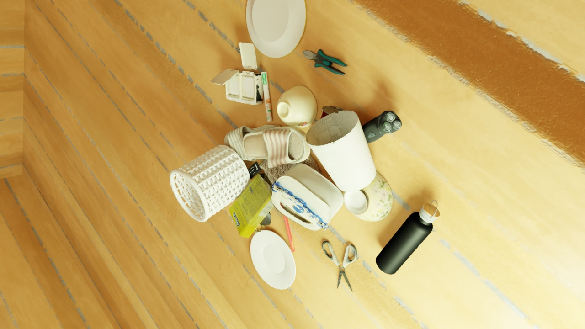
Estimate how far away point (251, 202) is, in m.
1.304
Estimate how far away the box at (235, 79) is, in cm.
125.8
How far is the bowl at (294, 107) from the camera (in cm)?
115.4
